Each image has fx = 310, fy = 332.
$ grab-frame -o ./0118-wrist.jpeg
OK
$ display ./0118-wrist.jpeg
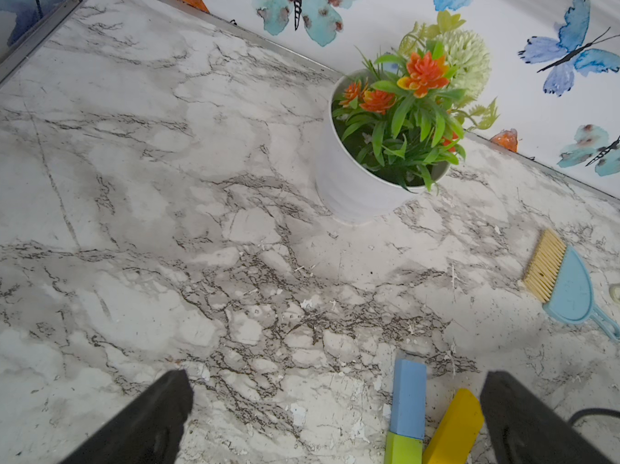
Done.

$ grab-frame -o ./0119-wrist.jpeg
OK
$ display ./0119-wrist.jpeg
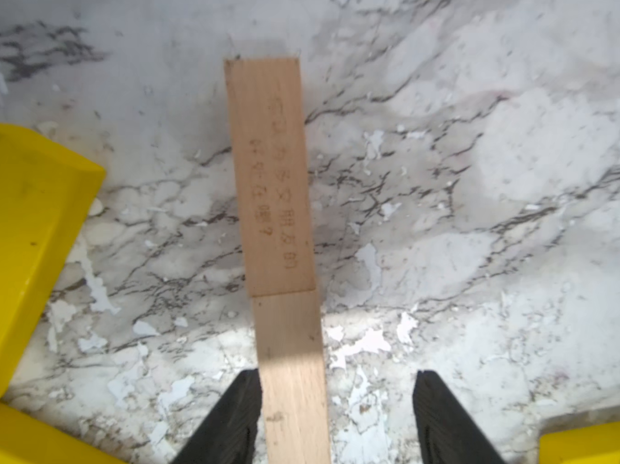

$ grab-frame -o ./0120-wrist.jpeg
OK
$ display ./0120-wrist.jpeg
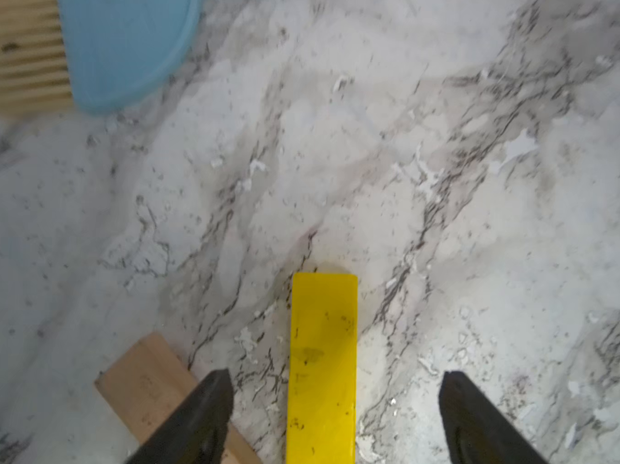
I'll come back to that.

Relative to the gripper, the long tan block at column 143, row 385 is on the left.
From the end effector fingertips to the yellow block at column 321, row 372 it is 0.04m.
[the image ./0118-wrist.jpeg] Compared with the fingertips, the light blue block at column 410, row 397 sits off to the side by 0.07m right.
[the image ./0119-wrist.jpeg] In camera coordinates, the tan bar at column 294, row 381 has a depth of 0.11m.
